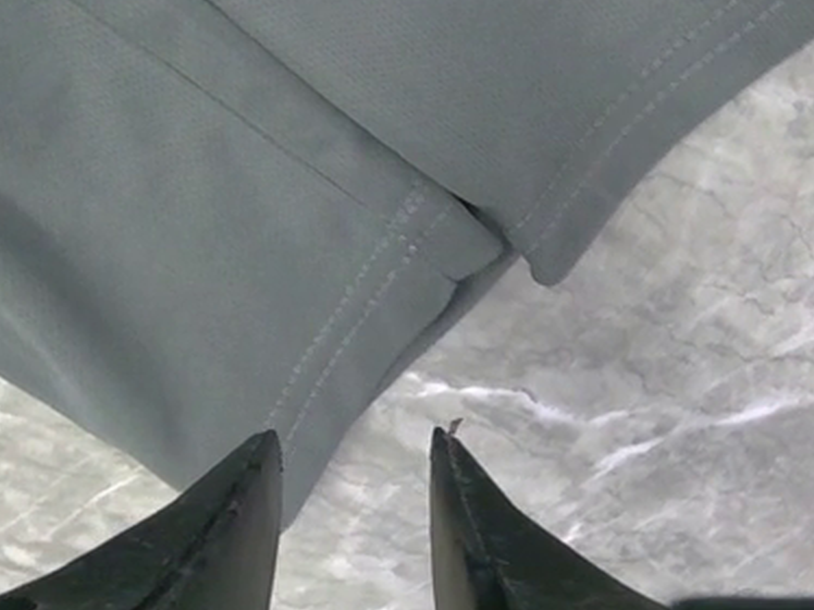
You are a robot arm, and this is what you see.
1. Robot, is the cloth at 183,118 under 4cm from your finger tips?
no
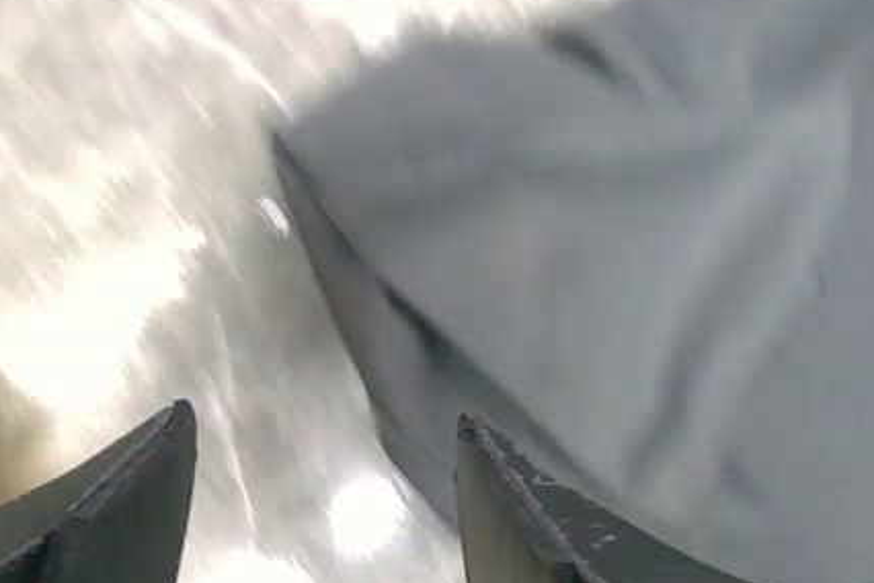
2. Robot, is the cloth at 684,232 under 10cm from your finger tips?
no
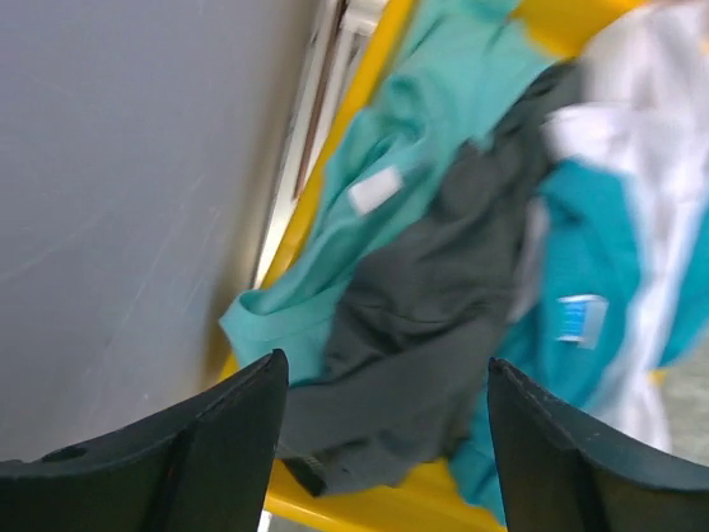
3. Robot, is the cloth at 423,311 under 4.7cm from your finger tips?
no
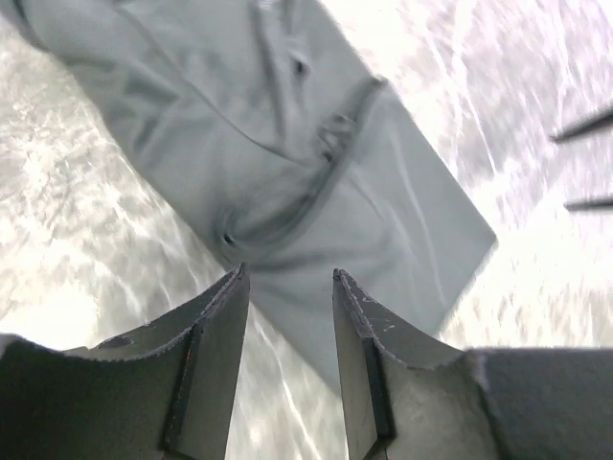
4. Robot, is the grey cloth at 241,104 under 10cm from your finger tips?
no
